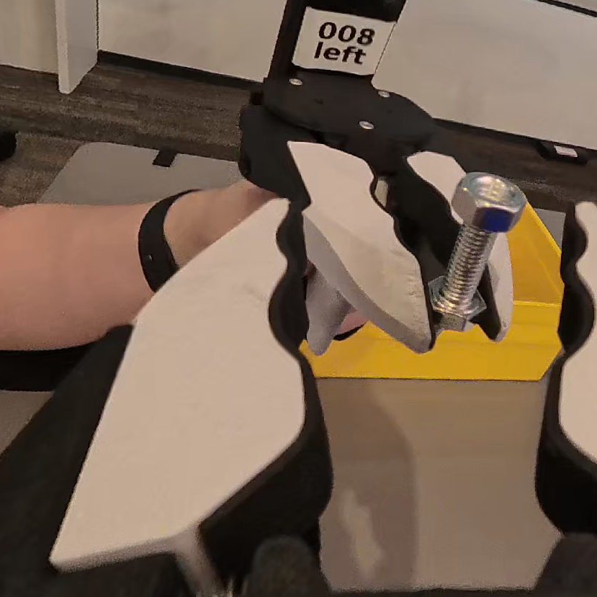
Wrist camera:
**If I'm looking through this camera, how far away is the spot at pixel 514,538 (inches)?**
15.7

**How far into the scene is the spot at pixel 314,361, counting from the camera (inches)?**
18.9

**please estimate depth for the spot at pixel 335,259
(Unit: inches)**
6.6

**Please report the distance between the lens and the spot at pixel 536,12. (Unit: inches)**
101.6

